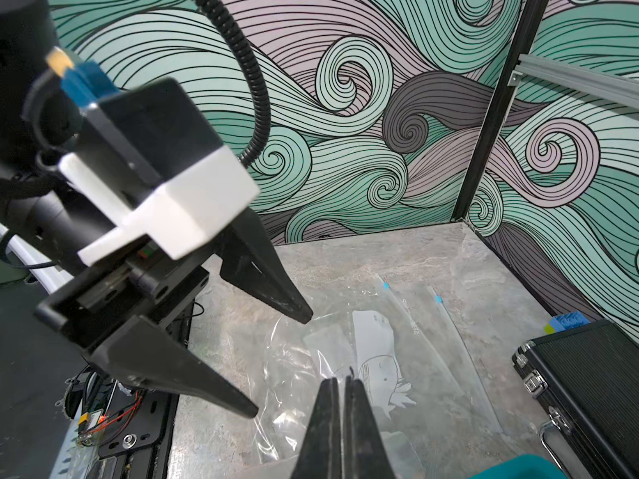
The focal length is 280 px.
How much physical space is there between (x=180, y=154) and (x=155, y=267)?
77mm

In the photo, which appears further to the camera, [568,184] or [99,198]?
[568,184]

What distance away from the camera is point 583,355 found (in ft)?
1.359

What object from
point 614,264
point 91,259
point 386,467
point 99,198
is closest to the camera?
point 386,467

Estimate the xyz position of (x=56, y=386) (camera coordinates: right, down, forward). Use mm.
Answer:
(-385, 203, 448)

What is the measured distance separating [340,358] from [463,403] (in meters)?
0.207

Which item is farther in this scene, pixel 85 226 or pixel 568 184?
pixel 568 184

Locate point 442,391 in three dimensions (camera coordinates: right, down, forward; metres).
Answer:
(0.204, 0.234, 0.440)

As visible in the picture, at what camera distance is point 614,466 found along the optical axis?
31.7 cm

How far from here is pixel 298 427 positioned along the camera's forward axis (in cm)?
40.6

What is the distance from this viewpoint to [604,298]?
479mm

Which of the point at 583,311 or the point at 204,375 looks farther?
the point at 583,311

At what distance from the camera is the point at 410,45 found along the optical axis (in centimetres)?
54.2

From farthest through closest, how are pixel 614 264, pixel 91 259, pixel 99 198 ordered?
1. pixel 614 264
2. pixel 91 259
3. pixel 99 198

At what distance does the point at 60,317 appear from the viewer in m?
0.124

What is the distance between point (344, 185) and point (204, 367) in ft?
2.016

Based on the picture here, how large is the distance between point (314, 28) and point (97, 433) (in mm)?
666

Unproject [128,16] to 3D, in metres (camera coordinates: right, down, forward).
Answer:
(-0.293, -0.322, 0.456)

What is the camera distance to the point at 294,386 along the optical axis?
44.8cm

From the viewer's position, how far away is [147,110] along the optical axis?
84 millimetres

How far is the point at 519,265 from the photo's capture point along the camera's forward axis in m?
0.655

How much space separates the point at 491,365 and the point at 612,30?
22.58 inches

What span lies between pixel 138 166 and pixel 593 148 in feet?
2.304
